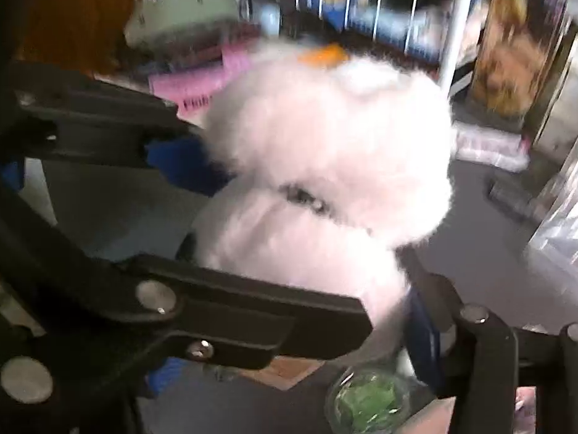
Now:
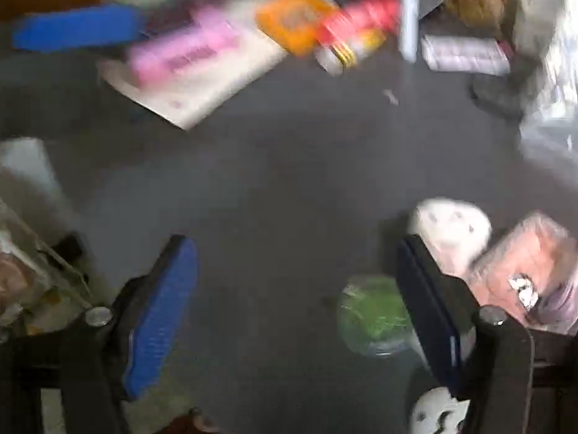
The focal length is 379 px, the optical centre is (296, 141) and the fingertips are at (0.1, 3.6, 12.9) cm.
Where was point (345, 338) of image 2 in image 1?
[332, 424]
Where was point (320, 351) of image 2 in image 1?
[306, 432]
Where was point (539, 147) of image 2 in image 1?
[544, 256]
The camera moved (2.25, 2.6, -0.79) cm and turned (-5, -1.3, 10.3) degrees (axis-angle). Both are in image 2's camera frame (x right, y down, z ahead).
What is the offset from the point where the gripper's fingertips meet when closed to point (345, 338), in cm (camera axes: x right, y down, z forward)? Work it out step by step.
Match in image 1: (332, 424)
Lens distortion: too large to triangulate
Depth ≈ 17.9 cm
Right of the camera ≈ 2.6 cm
Down from the camera ≈ 10.4 cm
Offset = (right, down, depth) − fingertips = (2.6, 10.4, 17.9) − (0.1, 3.6, 12.9) = (2.5, 6.8, 5.0) cm
Between the fingers? no
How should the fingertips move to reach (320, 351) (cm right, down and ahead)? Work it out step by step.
Match in image 1: (306, 432)
Lens distortion: too large to triangulate
Depth ≈ 17.6 cm
Right of the camera ≈ 1.3 cm
Down from the camera ≈ 11.0 cm
Offset = (right, down, depth) − fingertips = (1.3, 11.0, 17.6) − (0.1, 3.6, 12.9) = (1.2, 7.4, 4.7) cm
Between the fingers? no
